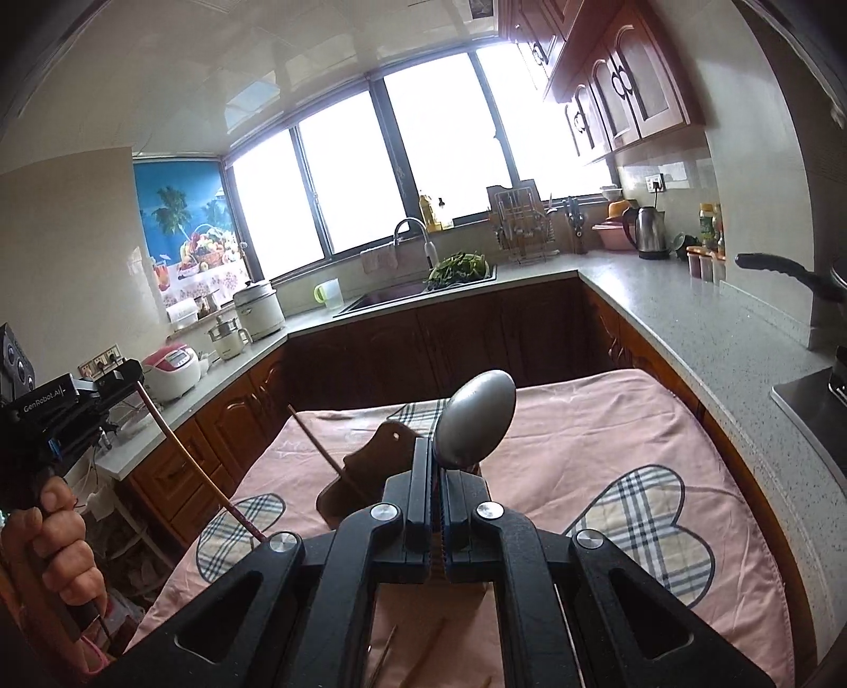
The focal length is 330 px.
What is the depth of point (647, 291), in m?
0.77
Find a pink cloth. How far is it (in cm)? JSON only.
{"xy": [577, 438], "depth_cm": 45.0}
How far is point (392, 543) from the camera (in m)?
0.07
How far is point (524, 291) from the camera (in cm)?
128.2
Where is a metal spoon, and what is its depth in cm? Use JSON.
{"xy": [475, 421], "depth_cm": 9.8}
